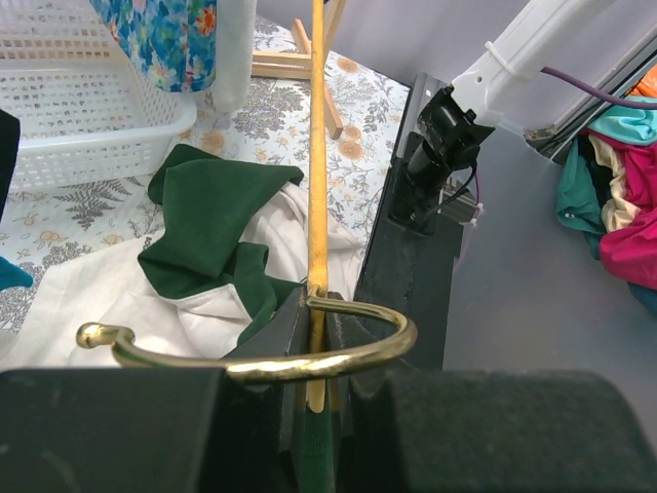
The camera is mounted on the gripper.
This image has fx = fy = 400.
[request] Less than 61 in between the lens and the spot at x=625, y=128?
[reply] Yes
[request] From where this photo was taken, how far away is the spot at x=151, y=258?
[reply] Approximately 12.8 in.
[request] I want to know how far the spot at x=129, y=286 is from the camera.
[reply] It's roughly 15.7 in from the lens.
[request] From where this photo was taken, how far away is the spot at x=591, y=16?
[reply] I'd say 15.0 in.
[request] camera to the spot at x=48, y=267 distance pls
[reply] Depth: 15.1 in.
